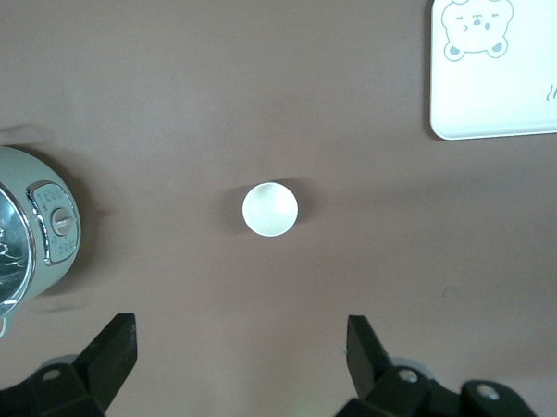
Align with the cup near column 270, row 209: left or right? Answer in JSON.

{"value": "right"}

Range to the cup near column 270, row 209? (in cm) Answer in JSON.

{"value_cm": 55.3}

